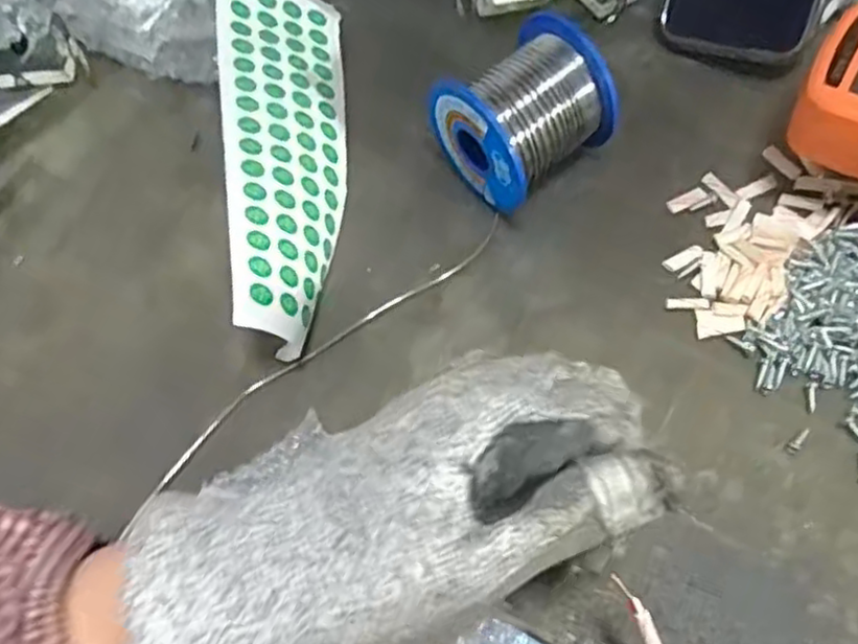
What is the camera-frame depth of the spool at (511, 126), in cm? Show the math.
Opposite edges: (451, 167), (601, 54)
Real size across the line of sight ≈ 8.7 cm
Size in the image = √((601 − 451)² + (167 − 54)²) = 188 px
Focal length ≈ 730 px
Depth = focal length × real size / size in the image = 730 × 8.7 / 188 = 33.8 cm
